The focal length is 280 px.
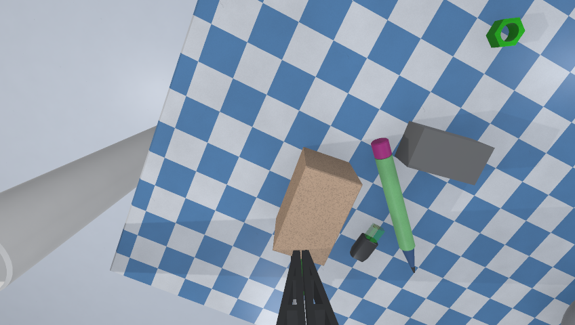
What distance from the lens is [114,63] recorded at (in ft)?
2.828

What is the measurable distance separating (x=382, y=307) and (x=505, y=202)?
165 millimetres

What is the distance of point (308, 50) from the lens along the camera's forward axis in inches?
8.78

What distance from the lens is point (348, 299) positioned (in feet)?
0.999

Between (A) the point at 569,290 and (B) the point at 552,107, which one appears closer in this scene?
(B) the point at 552,107

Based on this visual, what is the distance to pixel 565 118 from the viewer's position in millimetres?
237

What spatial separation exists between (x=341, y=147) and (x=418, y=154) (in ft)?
0.207

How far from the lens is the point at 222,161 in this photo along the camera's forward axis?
0.255m

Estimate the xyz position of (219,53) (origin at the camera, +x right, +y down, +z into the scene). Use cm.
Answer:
(-5.5, -8.8, 22.5)

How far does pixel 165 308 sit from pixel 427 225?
1251 mm

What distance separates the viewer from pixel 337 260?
0.288 metres

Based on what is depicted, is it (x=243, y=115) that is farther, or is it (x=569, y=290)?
(x=569, y=290)

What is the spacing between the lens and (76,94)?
35.22 inches

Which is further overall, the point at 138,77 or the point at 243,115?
the point at 138,77

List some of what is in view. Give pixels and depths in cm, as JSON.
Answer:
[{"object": "plug", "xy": [367, 243], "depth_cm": 26.7}, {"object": "nut", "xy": [512, 35], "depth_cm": 21.2}, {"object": "block", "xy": [443, 153], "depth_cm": 21.8}, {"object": "marker", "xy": [394, 198], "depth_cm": 24.8}, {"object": "box", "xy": [315, 205], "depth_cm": 21.0}]

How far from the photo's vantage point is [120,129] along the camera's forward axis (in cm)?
93.0

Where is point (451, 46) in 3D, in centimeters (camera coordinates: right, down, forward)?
(13.0, -9.2, 22.0)

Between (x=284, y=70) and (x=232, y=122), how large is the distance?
63mm
